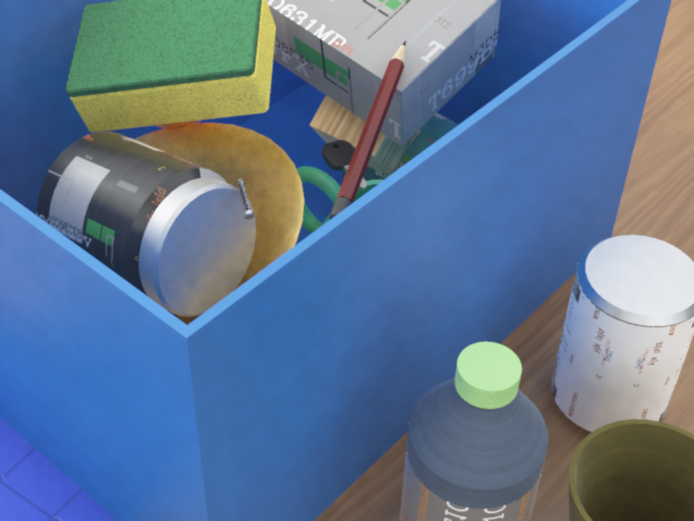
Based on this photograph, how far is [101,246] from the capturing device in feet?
1.94

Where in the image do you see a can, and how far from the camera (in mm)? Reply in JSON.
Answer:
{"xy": [625, 332], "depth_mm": 622}

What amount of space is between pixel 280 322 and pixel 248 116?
436 mm

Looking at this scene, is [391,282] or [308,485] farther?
[308,485]

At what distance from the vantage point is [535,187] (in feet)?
2.16

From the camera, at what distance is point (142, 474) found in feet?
1.86

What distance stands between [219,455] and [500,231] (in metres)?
0.23

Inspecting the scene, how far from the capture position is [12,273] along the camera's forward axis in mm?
543

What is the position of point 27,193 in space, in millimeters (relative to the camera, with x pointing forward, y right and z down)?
(758, -218, -46)

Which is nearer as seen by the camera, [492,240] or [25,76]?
[492,240]

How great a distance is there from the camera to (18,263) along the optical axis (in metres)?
0.53

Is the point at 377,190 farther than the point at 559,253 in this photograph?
No

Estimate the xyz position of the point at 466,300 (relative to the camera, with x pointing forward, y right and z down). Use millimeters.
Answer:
(660, 71, 24)

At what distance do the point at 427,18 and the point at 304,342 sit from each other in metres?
0.25

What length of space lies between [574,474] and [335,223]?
0.634 feet

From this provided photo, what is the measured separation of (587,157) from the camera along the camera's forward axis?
2.300 feet

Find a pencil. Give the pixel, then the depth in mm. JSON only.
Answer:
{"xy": [369, 133], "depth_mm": 628}

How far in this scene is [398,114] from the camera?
0.68 metres

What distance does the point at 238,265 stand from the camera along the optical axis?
0.62 m
